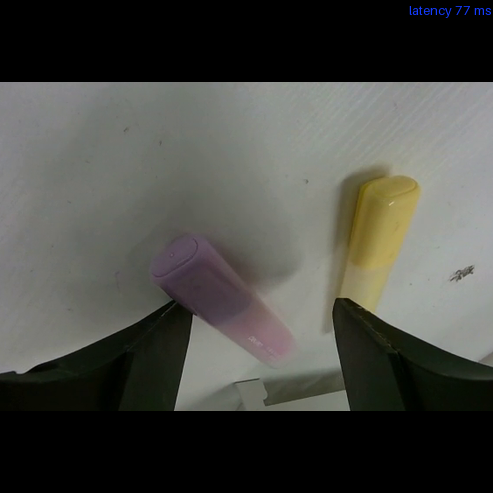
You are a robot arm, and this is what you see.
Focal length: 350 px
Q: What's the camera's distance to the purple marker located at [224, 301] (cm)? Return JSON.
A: {"result_cm": 13.3}
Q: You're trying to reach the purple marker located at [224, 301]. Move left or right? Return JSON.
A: {"result": "left"}
